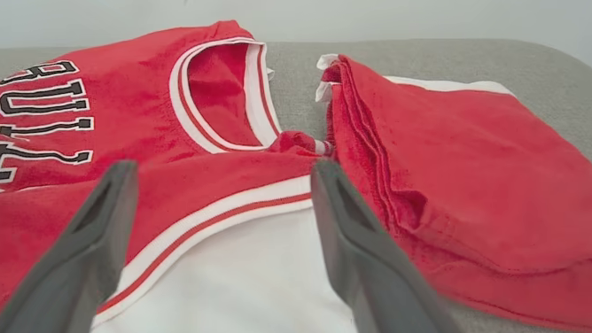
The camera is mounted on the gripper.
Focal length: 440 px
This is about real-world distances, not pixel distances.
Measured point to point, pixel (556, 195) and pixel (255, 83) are 19.8 centimetres apart.
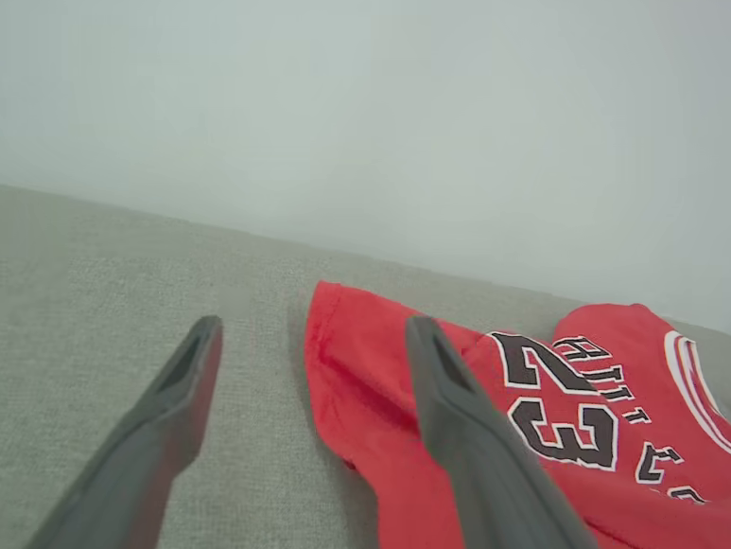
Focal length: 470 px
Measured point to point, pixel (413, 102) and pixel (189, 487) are 45.7 centimetres apart.
